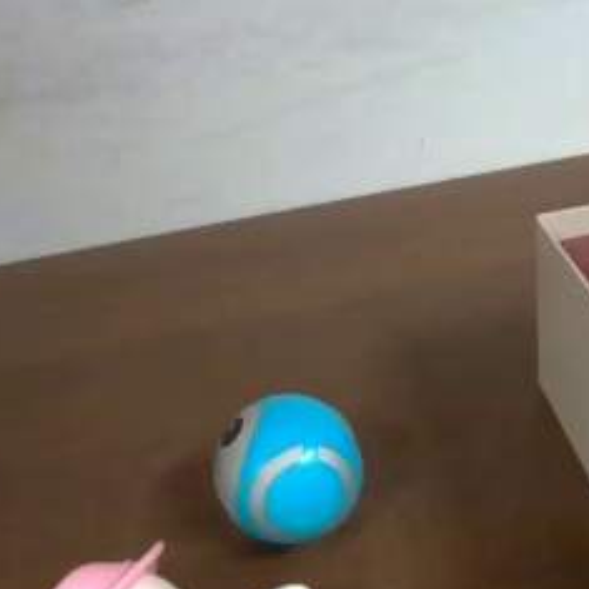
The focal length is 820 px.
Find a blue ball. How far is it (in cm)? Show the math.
Pixel: (291, 474)
Edge pixels: (289, 394), (289, 542)
Size in pixels = 542 - 394 = 148 px
True size: about 5.6 cm
Distance = focal length * true size / size in pixels = 820 * 5.6 / 148 = 31.0 cm
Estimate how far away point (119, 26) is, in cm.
55.0
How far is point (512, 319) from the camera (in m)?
0.46
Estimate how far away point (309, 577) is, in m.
0.32
